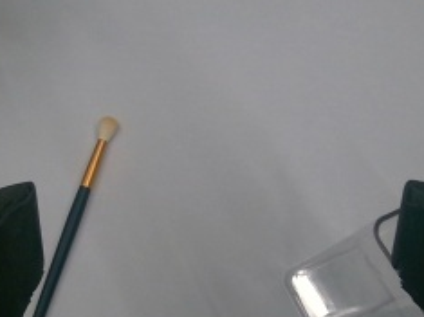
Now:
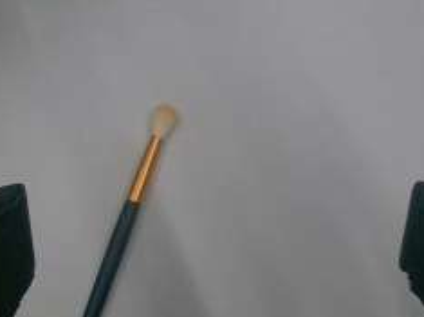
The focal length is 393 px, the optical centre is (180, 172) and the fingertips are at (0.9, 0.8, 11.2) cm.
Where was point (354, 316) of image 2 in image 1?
[253, 261]
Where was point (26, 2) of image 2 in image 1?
out of view
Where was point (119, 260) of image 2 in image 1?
[75, 231]
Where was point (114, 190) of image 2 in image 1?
[69, 180]
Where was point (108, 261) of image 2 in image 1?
[66, 231]
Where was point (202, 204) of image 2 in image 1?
[139, 187]
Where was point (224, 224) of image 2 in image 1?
[156, 200]
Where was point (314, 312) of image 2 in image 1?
[224, 260]
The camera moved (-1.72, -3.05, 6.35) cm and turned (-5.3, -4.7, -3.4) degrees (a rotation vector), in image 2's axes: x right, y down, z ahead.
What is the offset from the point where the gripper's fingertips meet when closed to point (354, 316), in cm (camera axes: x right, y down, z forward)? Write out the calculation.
Match in image 1: (253, 261)
Lens distortion: small
Without the rotation = (253, 261) rotated by (5.3, 4.7, 3.4) degrees = (281, 230)
Shift in y = 230 - 316 = -86 px
Pixels from centre = 230 - 172 = 58 px
Depth = (focal length × move down - pixels from centre × move ahead) / shift = (393 × (-3.05) - 58 × 6.35) / (-86) = (-1198.65 - 368.3) / (-86) = -1566.95 / (-86) = 18.2 cm
Right of the camera = (x - centre x) × depth / focal length = (354 - 180) × 18.2 / 393 = 8.1 cm
Down from the camera = (y - centre y) × depth / focal length = (316 - 172) × 18.2 / 393 = 6.7 cm
Offset = (right, down, depth) - fingertips = (8.1, 6.7, 18.2) - (0.9, 0.8, 11.2) = (7.2, 5.9, 7.0) cm
Between the fingers? no
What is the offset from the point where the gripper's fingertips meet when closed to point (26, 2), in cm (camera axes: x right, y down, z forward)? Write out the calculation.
Match in image 1: out of view, so can't triangulate
Depth by eye ≈ 22.7 cm
Right of the camera = (x - centre x) × depth / focal length = (26 - 180) × 22.7 / 393 = -8.9 cm
Down from the camera = (y - centre y) × depth / focal length = (2 - 172) × 22.7 / 393 = -9.8 cm
Offset = (right, down, depth) - fingertips = (-8.9, -9.8, 22.7) - (0.9, 0.8, 11.2) = (-9.8, -10.6, 11.5) cm
Between the fingers? no
